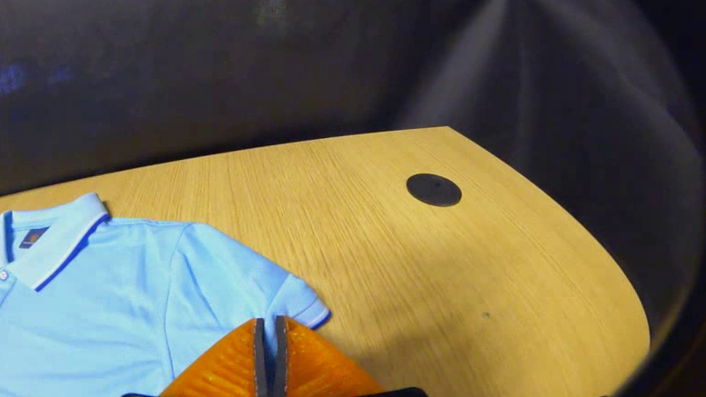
Query: Measure how much further back the spot at pixel 476,29 is relative to the light wooden table at 415,270.
Result: 205 millimeters
Query: Give me the range from the camera to the round black hole cover at 432,189.
Result: 263 millimeters
Query: Please tell me whether the spot at pixel 388,396 or the spot at pixel 323,252 is farther from the camera.
Result: the spot at pixel 323,252
Query: What's the depth to the spot at pixel 353,330?
Result: 143 millimeters
